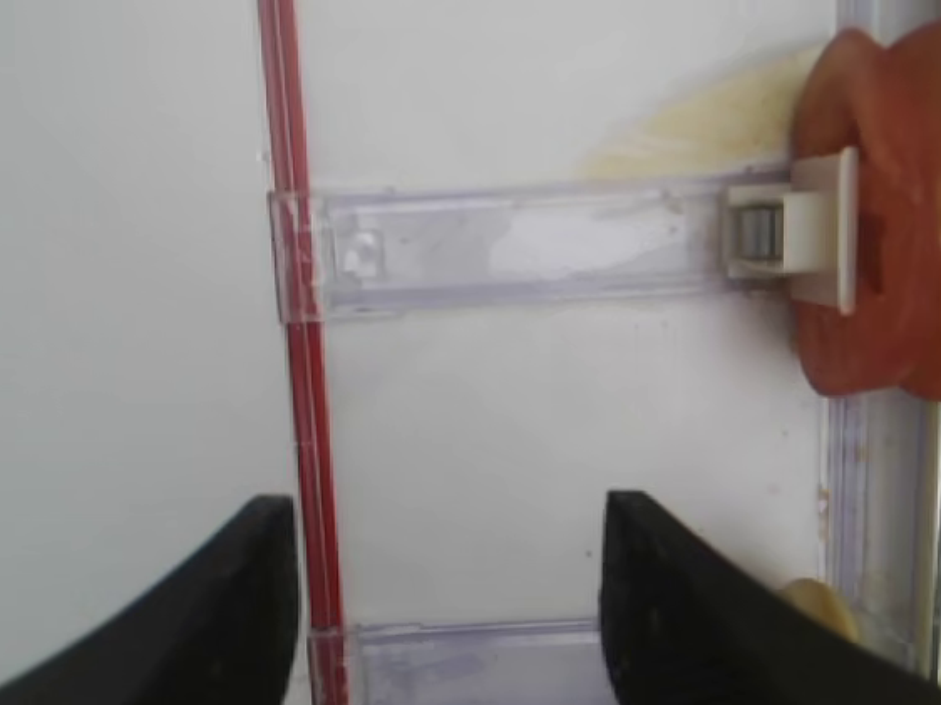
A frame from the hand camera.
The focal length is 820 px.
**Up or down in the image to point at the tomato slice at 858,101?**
up

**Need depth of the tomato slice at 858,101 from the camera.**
0.196 metres

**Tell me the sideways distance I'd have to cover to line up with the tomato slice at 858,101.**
right 0.097 metres

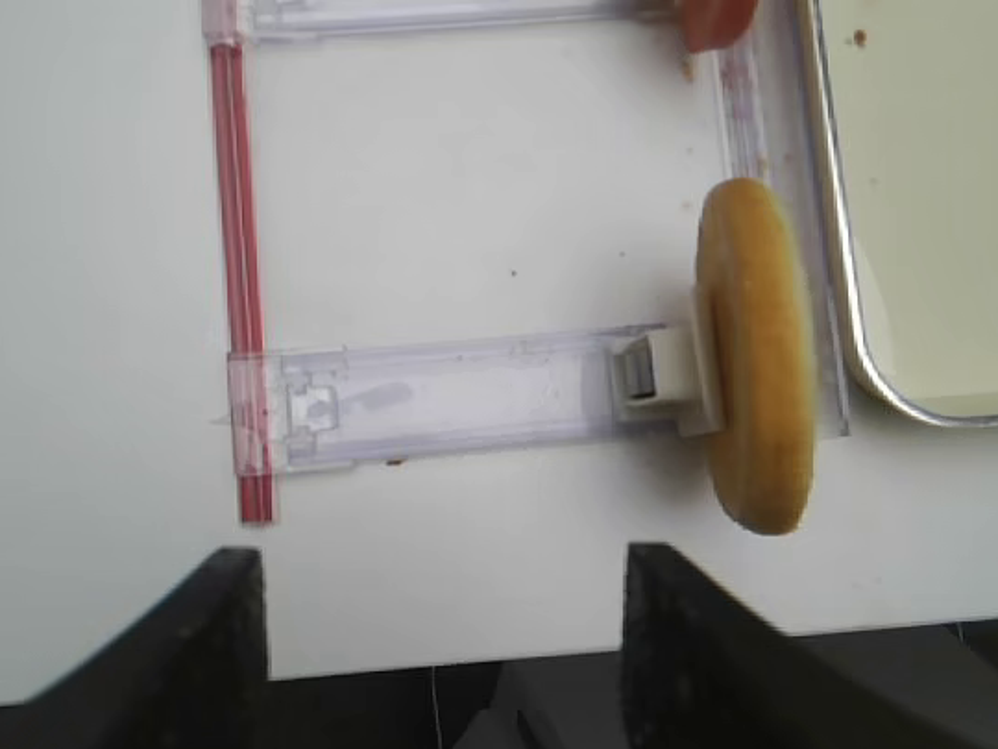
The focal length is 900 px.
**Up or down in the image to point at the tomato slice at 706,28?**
up

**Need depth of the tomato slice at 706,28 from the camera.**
0.269 metres

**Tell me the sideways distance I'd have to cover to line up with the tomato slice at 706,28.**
right 0.080 metres

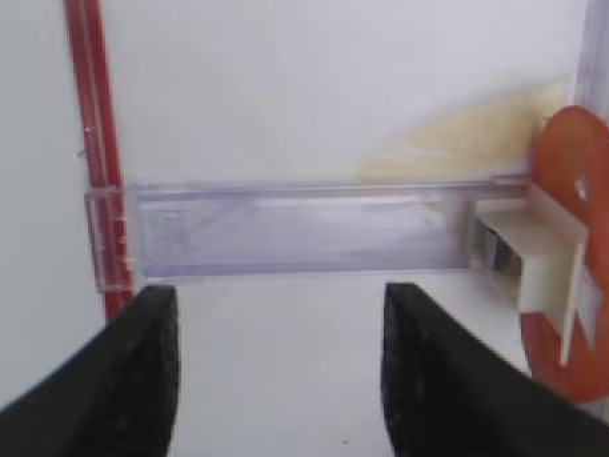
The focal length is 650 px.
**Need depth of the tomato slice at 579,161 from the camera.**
0.194 metres

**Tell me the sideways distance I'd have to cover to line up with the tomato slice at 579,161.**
right 0.089 metres

